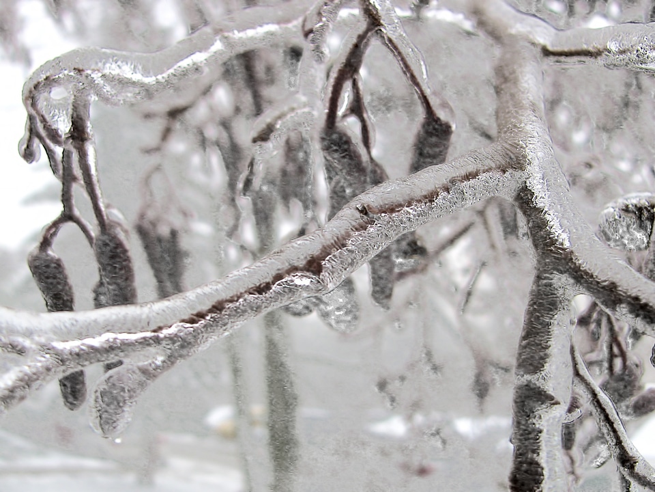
> Figure out whether the seed pod at 59,302 or the point at 39,335 is nearer the camera. Use a full sentence.
The nearer to the camera, of the point at 39,335 and the seed pod at 59,302, is the point at 39,335.
> How long would a straight line from the point at 425,139 to the point at 39,335 be? No need to be exact. Use a full sentence.
The real-world distance between the point at 425,139 and the point at 39,335 is approximately 8 cm.
> Depth check: is the point at 332,149 in front of the ice-encased bud at 119,397 from the camera's point of view?
No.
> What's the camera depth reading for the point at 425,139? No need to be exact. Use a full sentence.
The camera's distance to the point at 425,139 comes out to 15 cm.
> Find the distance between the point at 164,326 and the camera. No need to be exact. Use a full sentence.
The camera's distance to the point at 164,326 comes out to 11 cm.
> Calculate the distance from the ice-encased bud at 119,397 to the seed pod at 59,302. No need to be exact. Use a full sentence.
Measured in 3D, the distance from the ice-encased bud at 119,397 to the seed pod at 59,302 is 5 cm.
